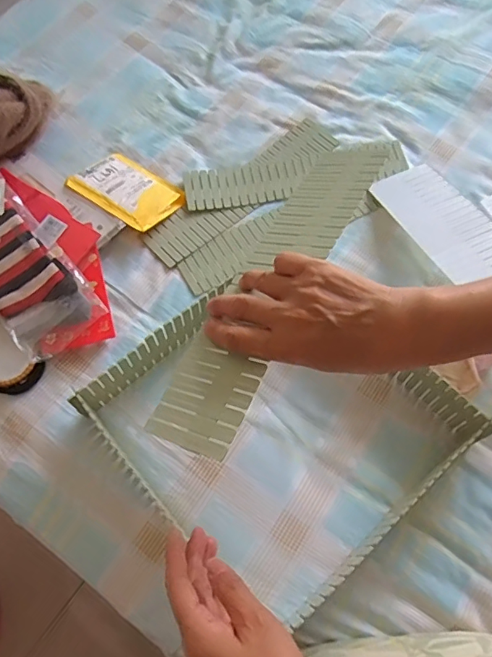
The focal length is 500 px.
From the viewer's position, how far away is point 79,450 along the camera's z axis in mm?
548

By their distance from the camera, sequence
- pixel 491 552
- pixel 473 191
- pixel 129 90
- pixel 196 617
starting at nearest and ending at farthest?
1. pixel 196 617
2. pixel 491 552
3. pixel 473 191
4. pixel 129 90

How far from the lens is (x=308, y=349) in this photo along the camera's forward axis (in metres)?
0.329

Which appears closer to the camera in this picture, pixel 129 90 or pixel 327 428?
pixel 327 428

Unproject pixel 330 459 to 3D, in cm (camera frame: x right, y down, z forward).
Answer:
(9.3, 14.5, 54.5)

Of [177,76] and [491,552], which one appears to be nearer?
[491,552]

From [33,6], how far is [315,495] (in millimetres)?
858

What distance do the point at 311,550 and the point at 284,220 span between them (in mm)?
414

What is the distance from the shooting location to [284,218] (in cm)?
68.4

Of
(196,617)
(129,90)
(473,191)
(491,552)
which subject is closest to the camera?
(196,617)

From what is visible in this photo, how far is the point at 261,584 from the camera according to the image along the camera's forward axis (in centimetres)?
49.1

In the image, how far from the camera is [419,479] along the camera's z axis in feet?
1.762

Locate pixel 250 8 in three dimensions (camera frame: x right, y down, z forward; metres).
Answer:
(0.007, -0.528, 0.829)

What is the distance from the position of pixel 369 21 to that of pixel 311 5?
100 mm

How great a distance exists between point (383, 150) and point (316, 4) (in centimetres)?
31.9

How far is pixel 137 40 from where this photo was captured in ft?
2.645

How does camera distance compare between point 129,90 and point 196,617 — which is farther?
point 129,90

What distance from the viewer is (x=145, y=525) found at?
20.60 inches

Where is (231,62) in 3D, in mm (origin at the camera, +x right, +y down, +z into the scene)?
(-23, -422, 796)

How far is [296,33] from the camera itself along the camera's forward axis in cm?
81.7

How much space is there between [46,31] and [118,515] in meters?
0.746

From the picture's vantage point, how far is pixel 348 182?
69.5 centimetres

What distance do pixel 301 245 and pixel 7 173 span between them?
39.4 centimetres
